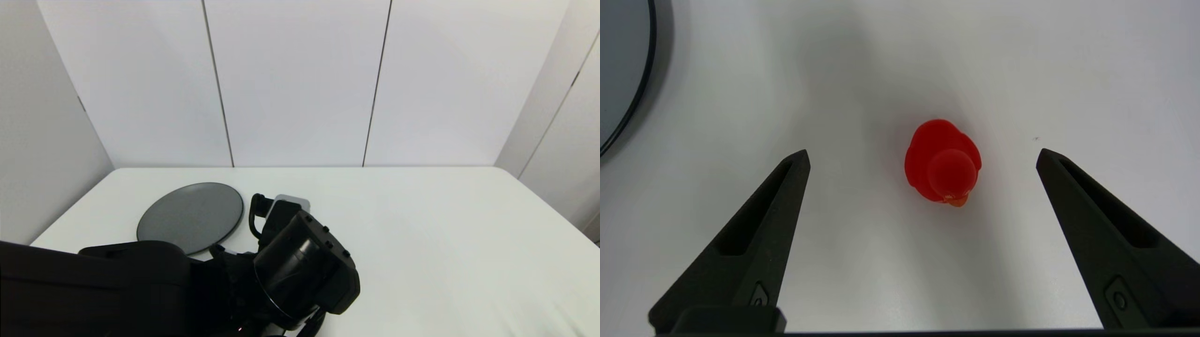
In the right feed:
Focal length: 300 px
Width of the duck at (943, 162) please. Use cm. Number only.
4.5
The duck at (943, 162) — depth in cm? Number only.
16.9
